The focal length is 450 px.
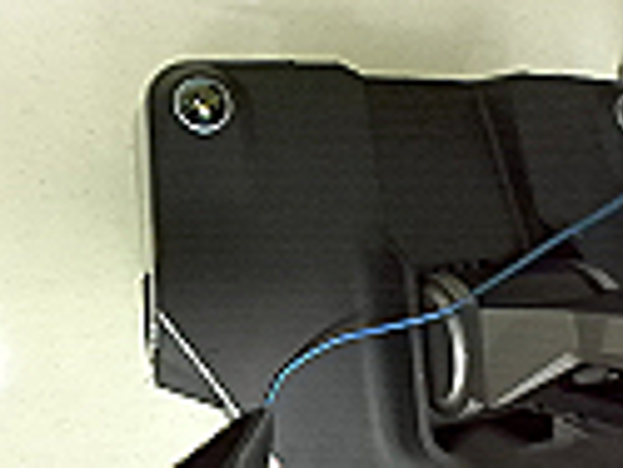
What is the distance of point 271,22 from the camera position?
76.7 centimetres

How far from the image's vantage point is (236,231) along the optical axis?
42.8 cm

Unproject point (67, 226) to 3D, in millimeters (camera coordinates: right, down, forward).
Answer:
(-351, -11, 671)

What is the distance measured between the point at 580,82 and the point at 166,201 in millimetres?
522

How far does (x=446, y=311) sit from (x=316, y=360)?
0.409ft

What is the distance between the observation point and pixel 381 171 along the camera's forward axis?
50.4cm

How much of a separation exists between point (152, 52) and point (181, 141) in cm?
36.4

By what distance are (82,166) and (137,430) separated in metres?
0.391

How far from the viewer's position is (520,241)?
0.521m

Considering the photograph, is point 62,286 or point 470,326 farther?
point 62,286

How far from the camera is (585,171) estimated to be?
53.6 cm

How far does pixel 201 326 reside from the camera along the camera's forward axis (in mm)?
405

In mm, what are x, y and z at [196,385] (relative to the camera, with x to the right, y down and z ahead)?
(-112, 149, 449)

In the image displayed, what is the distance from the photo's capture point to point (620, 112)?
560mm

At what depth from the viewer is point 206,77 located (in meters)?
0.446

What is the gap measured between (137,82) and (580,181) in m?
0.640

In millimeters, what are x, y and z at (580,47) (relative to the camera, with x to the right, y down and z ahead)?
(565, -393, 921)

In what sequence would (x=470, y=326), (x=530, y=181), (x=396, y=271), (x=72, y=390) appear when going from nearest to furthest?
(x=470, y=326)
(x=396, y=271)
(x=530, y=181)
(x=72, y=390)

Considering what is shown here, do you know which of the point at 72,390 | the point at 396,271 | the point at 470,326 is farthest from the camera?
the point at 72,390

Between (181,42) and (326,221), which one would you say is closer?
(326,221)

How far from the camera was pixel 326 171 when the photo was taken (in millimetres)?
456

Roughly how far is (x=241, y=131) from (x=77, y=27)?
430mm
